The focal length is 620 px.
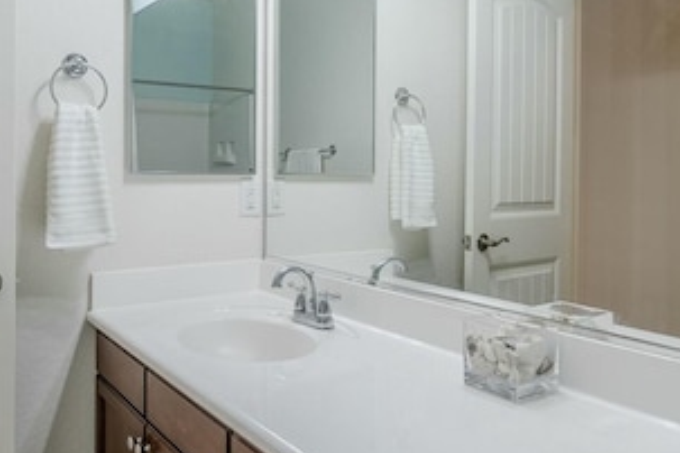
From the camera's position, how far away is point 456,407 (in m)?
1.02

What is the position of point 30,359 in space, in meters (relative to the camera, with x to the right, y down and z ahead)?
(-0.82, 0.35, 1.65)

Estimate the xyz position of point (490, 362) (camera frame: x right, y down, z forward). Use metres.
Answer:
(0.25, 0.22, 1.09)

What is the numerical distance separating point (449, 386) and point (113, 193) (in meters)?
1.07

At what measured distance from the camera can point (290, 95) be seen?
6.24 ft

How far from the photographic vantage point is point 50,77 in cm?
158

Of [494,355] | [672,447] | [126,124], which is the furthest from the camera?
[126,124]

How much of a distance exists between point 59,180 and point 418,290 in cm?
92

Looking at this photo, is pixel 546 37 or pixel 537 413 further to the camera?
pixel 546 37

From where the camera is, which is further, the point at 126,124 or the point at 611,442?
the point at 126,124

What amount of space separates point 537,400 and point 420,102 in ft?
2.44

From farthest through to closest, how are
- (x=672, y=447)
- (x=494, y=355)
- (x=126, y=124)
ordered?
(x=126, y=124) → (x=494, y=355) → (x=672, y=447)

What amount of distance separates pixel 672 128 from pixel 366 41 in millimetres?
859

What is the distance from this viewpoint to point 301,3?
183cm

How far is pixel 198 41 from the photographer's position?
179 cm

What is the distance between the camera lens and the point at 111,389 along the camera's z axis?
5.34ft

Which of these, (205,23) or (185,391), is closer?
(185,391)

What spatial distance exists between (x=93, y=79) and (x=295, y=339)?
89 centimetres

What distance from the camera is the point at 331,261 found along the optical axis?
1771mm

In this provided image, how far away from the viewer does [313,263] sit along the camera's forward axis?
182 centimetres

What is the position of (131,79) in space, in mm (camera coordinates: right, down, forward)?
(-590, -418, 1696)

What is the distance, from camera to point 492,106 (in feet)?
4.29

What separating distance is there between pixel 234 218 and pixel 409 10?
2.73ft
